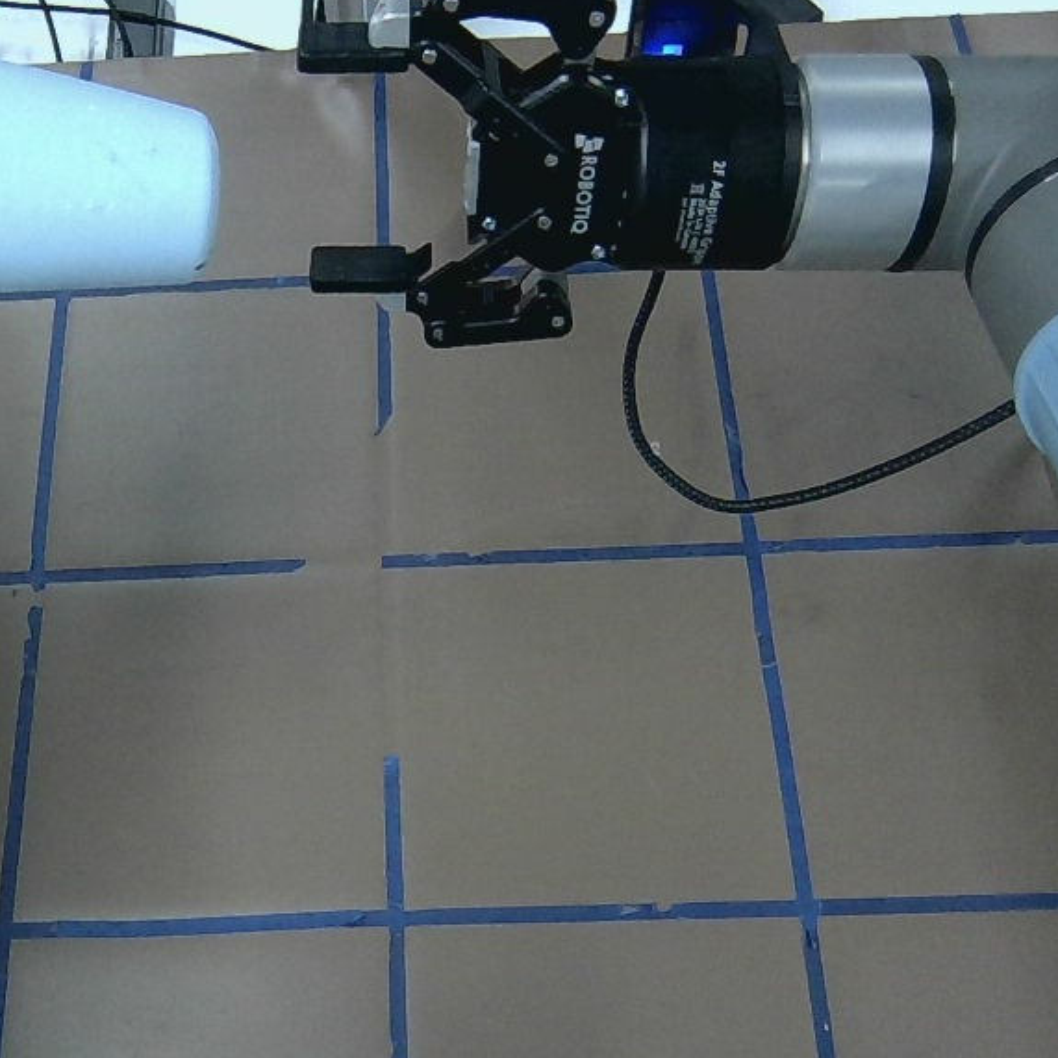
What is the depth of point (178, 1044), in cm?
76.4
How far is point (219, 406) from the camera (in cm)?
94.3
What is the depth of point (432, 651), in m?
0.85
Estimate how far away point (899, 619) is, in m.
0.85
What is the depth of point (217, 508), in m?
0.91
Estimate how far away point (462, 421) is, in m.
0.93
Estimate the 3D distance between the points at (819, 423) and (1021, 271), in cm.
51.7
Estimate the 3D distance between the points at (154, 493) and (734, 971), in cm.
49.2
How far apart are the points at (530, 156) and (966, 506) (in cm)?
55.4
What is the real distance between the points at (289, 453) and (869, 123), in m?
0.54
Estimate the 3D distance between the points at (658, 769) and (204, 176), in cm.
52.0
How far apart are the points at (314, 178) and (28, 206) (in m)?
0.65
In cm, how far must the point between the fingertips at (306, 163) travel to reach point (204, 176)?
6.6
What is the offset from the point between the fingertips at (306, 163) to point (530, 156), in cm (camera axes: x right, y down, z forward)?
7.9, 0.6, -2.7
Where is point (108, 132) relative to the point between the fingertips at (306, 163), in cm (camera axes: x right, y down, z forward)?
-6.1, 1.0, -6.2
